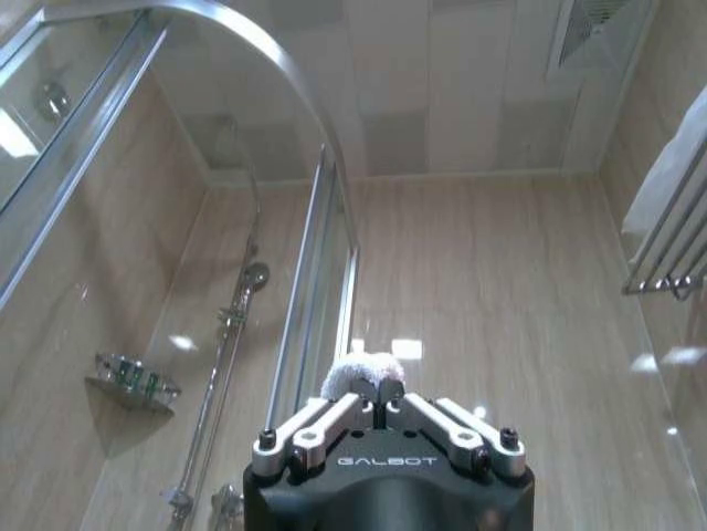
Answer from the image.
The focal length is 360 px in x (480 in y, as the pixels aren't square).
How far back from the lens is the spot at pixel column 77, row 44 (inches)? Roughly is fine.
around 46 inches
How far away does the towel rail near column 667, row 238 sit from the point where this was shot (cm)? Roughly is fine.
around 90 centimetres
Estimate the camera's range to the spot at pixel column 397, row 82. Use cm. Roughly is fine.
around 149 centimetres
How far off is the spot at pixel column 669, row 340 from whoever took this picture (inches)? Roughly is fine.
around 45 inches
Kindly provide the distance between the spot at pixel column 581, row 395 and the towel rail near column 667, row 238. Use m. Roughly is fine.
around 0.47 metres
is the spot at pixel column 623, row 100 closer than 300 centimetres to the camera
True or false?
true
